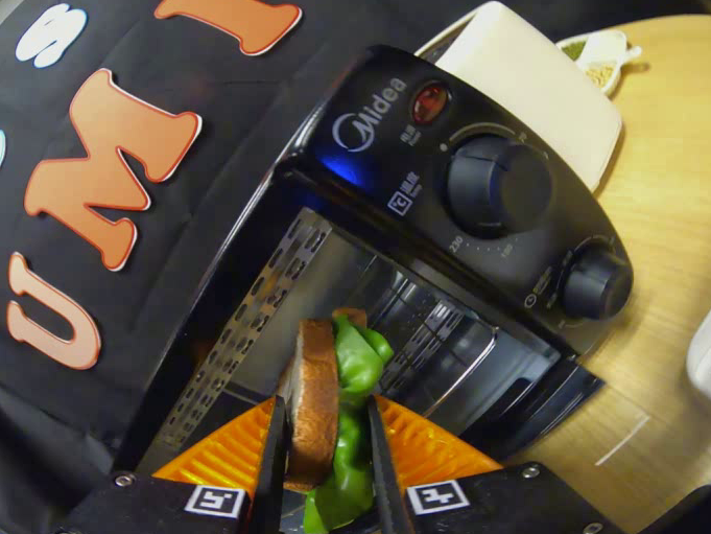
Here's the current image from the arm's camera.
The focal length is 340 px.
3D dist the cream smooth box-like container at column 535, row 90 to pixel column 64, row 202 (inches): 28.3
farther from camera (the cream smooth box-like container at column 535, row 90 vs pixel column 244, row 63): pixel column 244, row 63
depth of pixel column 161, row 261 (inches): 20.7
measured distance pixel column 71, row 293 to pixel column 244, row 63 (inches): 23.7
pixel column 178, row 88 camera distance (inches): 17.3
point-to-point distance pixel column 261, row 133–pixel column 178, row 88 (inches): 7.2
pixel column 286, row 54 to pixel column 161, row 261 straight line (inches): 18.1
